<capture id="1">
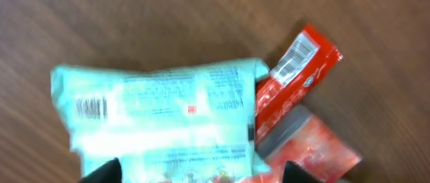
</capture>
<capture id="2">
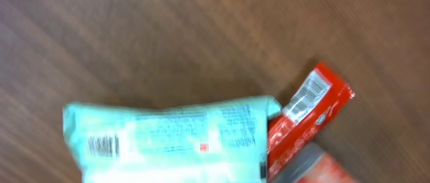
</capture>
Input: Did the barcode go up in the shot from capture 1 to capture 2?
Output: no
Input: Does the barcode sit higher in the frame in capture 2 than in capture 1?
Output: no
